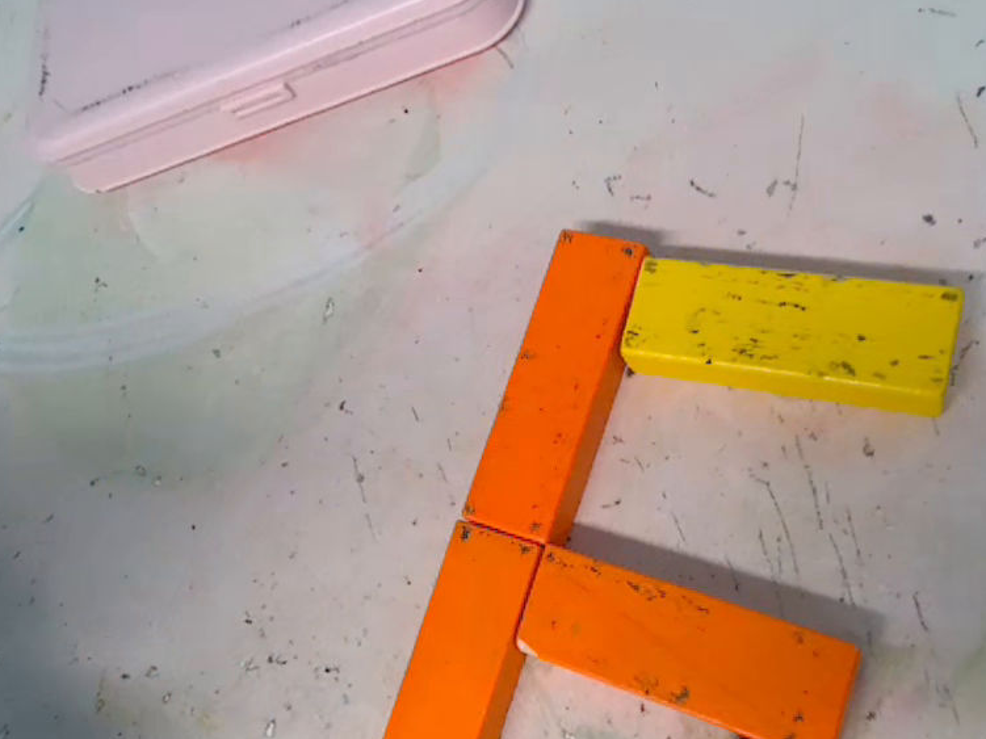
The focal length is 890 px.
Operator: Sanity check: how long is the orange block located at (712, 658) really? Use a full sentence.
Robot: The actual length of the orange block located at (712, 658) is close to 0.089 m.
